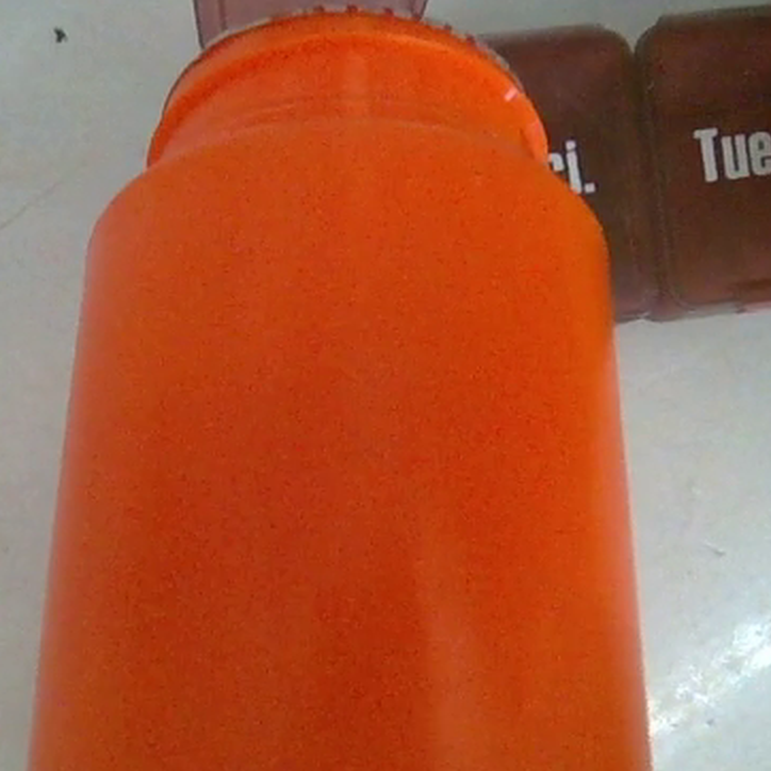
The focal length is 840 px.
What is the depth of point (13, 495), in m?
0.126
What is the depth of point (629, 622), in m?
0.068
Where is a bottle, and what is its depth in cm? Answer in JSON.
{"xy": [337, 525], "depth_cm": 5.9}
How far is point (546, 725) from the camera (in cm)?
5.9
